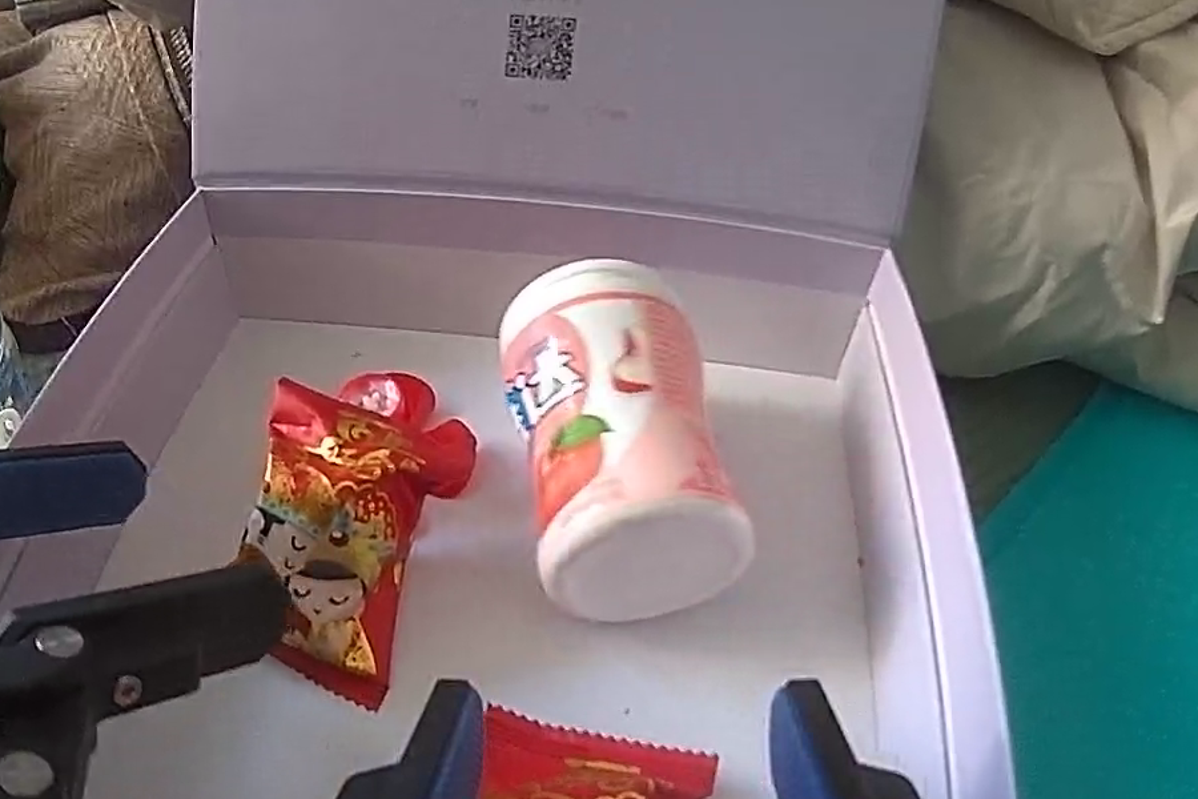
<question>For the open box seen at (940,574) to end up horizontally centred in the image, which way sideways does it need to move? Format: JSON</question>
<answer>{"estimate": "left"}</answer>
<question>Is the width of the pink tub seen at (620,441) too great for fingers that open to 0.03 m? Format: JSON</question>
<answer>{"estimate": true}</answer>
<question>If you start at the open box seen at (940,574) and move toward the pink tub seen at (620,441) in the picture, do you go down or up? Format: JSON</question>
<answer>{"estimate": "up"}</answer>
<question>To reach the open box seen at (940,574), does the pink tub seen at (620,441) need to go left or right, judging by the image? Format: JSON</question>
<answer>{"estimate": "right"}</answer>
